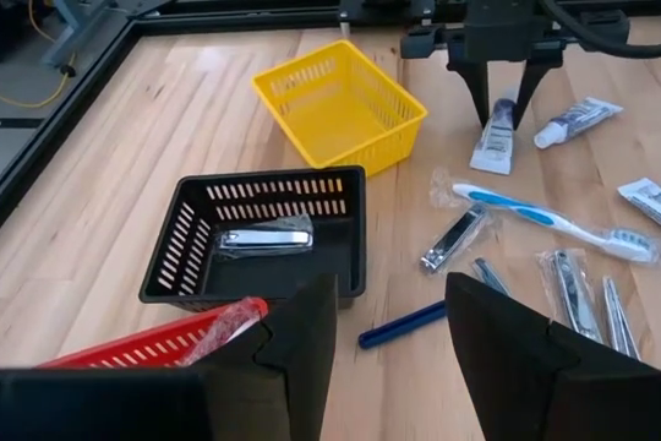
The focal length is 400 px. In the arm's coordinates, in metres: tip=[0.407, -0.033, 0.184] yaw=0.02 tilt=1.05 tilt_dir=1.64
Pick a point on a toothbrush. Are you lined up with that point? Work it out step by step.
Toothbrush: pixel (622, 243)
Going straight down, the gripper lands at: (399, 438)
Gap right in the image ≈ 0.178 m
Gap up in the image ≈ 0.124 m
Image right, in the arm's axes = (cos(yaw), sin(yaw)) = (cos(0.02), sin(0.02)) = (1.000, 0.020)
Image up, in the arm's axes = (-sin(yaw), cos(yaw)) = (-0.020, 1.000)
Move = gap right · image right + gap up · image up = 0.178 · (1.000, 0.020) + 0.124 · (-0.020, 1.000) = (0.176, 0.128) m
Target = tip + move = (0.407, -0.033) + (0.176, 0.128) = (0.583, 0.095) m
Length of the move = √(0.176² + 0.128²) = 0.218 m
Lined up (within 0.02 m)? 0.218 ≥ 0.02, so no
